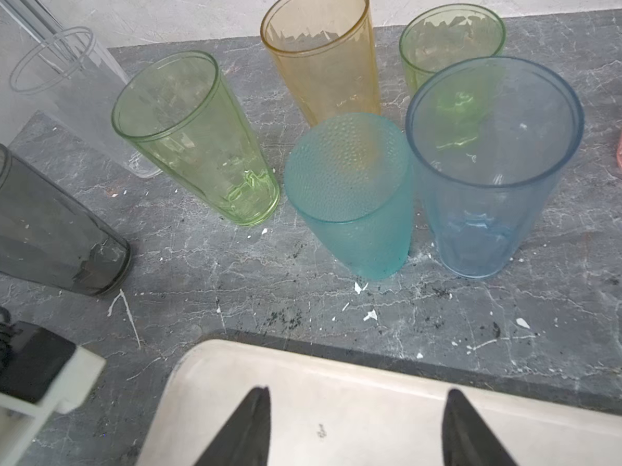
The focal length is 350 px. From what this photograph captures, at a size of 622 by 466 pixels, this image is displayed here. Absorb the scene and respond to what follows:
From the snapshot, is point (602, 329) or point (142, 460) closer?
point (602, 329)

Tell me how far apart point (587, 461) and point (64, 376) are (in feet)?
0.990

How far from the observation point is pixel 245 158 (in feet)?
0.964

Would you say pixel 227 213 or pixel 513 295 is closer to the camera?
pixel 513 295

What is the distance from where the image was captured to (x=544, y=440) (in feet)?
0.678

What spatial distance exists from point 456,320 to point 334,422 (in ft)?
0.364

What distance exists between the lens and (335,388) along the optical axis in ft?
0.865

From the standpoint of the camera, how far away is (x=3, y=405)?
0.655 ft

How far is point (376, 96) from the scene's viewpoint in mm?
284

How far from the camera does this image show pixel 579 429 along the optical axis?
202 mm

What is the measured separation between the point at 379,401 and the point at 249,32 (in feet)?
1.664

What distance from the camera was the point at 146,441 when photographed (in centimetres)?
29.5

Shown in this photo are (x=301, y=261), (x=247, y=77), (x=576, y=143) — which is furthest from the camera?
(x=247, y=77)

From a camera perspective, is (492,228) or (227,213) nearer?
(492,228)

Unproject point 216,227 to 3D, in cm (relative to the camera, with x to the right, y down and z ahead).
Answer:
(-9.4, -0.7, 37.6)

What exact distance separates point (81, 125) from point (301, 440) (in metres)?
0.335

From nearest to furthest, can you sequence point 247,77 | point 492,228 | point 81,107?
point 492,228 < point 81,107 < point 247,77

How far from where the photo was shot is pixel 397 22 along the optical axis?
436 mm

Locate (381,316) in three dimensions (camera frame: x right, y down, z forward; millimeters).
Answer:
(57, 62, 277)

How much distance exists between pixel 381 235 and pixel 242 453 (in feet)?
0.495

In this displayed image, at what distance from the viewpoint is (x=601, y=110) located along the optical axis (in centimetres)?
28.4

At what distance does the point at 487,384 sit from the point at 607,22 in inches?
14.77

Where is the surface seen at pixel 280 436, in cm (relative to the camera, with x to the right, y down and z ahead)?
(-1.9, 13.4, 26.5)
